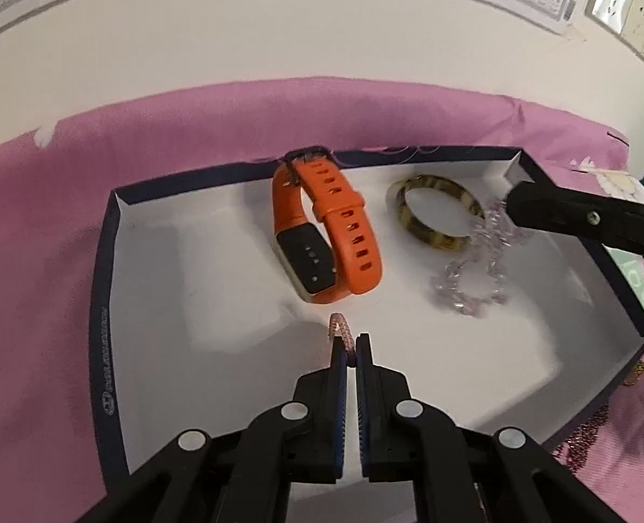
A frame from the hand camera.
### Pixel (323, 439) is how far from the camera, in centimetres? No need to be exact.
Close to 7 centimetres.

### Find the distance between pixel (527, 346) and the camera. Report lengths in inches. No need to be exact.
Close to 6 inches.

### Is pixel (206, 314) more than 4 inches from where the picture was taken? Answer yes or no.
Yes

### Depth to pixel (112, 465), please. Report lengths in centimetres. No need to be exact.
Close to 8 centimetres.

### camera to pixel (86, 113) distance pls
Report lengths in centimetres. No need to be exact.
I'd estimate 18 centimetres.

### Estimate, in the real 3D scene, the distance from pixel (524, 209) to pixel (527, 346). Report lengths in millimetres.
Somewhere around 84 millimetres.

